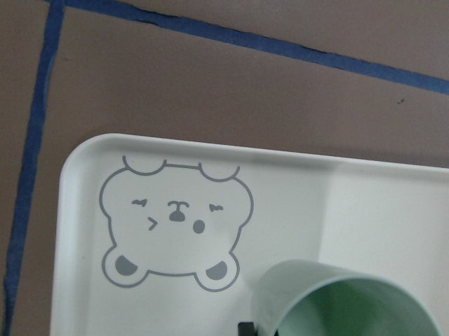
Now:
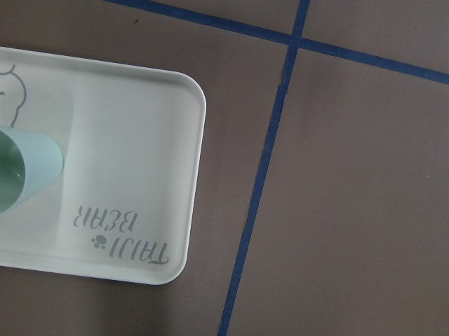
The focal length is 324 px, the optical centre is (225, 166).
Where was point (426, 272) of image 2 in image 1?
out of view
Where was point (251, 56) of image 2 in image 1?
out of view
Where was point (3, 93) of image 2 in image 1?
[221, 207]
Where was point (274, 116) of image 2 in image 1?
out of view
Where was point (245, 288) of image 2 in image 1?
out of view
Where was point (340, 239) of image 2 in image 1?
out of view
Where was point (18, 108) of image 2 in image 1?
[241, 227]
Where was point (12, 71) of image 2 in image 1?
[235, 176]
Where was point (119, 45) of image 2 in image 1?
[380, 133]
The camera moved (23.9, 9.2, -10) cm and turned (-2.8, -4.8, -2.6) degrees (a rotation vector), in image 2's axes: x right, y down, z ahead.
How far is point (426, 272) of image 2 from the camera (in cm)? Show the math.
In image 1: out of view, so can't triangulate
Estimated depth: about 36.6 cm
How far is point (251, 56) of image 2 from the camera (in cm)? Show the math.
In image 1: out of view, so can't triangulate
Estimated depth: about 33.0 cm
